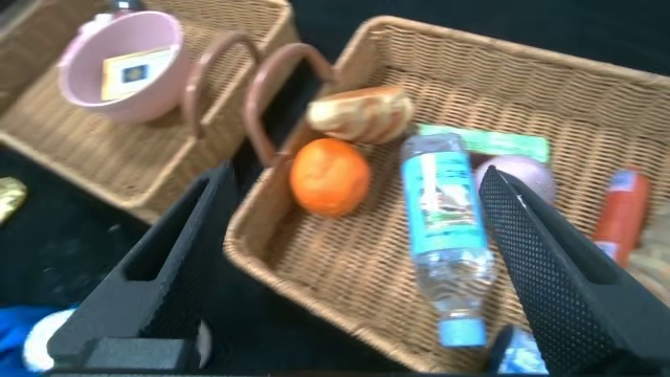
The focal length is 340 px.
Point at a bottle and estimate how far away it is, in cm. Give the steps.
Pixel: (452, 256)
Edges: (423, 135), (473, 346)
Size in the image = √((473 − 423)² + (346 − 135)²) = 217 px
Physical size ≈ 17.3 cm
Depth = focal length × physical size ÷ size in the image = 340 × 17.3 ÷ 217 = 27.1 cm
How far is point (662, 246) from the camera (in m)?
0.24
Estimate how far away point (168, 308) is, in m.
0.08
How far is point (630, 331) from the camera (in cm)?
6.6
